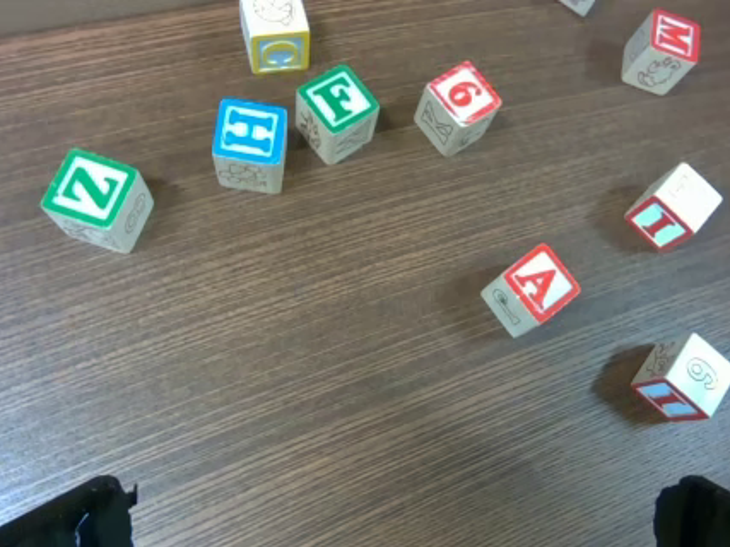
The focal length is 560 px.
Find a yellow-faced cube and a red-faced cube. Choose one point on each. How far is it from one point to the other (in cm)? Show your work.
Yellow-faced cube: pixel (284, 41), depth ≈ 27.0 cm
Red-faced cube: pixel (459, 103), depth ≈ 27.2 cm
Difference in the image plane ≈ 9.0 cm
Depth difference = 27.2 − 27.0 = 0.2 cm
Straight-line distance = √(difference in the image plane² + depth difference²) = √(9.0² + 0.2²) = 9.0 cm
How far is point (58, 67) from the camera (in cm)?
26.8
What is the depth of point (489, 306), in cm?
28.0
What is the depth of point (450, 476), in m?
0.26
